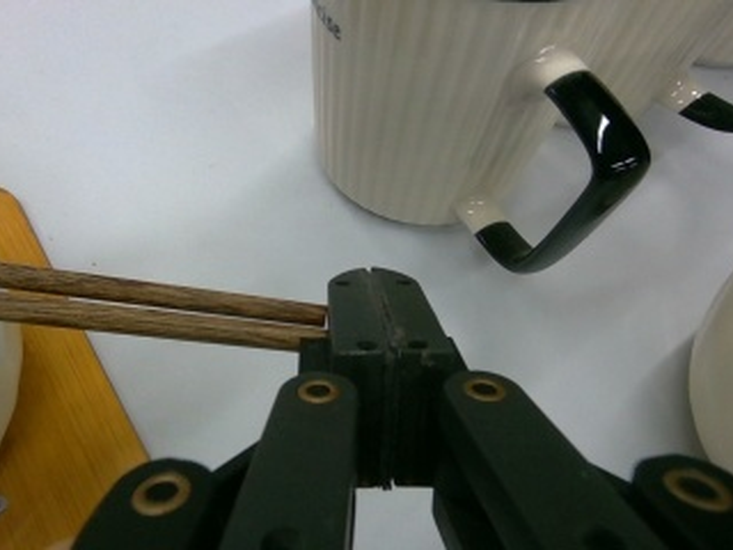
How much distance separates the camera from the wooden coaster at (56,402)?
Roughly 5.9 inches

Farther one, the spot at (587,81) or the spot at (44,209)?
The spot at (44,209)

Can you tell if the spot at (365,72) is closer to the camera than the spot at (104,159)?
Yes

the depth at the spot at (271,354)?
Roughly 6.5 inches

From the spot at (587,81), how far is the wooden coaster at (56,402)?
Roughly 6.8 inches

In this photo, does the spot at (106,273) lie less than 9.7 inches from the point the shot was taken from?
Yes

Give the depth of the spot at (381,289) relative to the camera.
Roughly 4.1 inches

